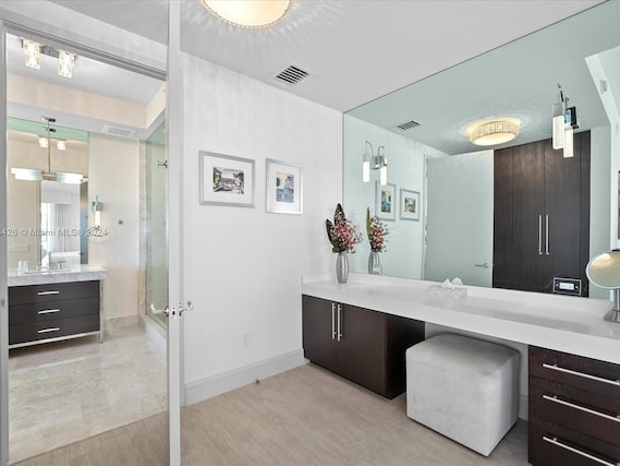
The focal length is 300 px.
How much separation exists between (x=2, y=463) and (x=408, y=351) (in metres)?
2.49

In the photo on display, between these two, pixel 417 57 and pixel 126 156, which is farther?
pixel 126 156

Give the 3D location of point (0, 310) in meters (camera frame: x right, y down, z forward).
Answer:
(-1.71, 0.43, 1.70)

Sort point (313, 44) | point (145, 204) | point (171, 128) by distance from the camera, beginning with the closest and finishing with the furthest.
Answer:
point (171, 128)
point (313, 44)
point (145, 204)

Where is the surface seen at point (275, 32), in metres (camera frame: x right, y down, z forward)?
(-0.24, -1.42, 2.12)

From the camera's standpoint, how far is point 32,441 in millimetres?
1902

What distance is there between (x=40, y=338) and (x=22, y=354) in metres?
0.21

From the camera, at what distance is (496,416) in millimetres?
1789

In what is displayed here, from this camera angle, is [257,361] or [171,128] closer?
[171,128]

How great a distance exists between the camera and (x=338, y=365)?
274cm

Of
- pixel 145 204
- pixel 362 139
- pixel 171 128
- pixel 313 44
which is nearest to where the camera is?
pixel 171 128

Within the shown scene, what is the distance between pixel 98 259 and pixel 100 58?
5.38ft

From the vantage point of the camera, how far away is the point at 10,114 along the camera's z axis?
1988 mm

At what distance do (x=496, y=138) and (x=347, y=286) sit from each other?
1801mm

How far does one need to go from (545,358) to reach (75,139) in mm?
3785

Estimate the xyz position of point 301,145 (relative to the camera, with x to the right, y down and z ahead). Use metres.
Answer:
(-0.09, -0.91, 3.14)

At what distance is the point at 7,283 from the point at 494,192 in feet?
10.8

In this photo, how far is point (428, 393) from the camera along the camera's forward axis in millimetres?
1997

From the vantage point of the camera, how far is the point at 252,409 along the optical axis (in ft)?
7.50

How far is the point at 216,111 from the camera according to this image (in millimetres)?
2550

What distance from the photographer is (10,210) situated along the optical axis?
1.92 meters

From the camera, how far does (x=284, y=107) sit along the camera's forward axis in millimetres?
3010

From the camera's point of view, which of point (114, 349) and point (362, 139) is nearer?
point (114, 349)
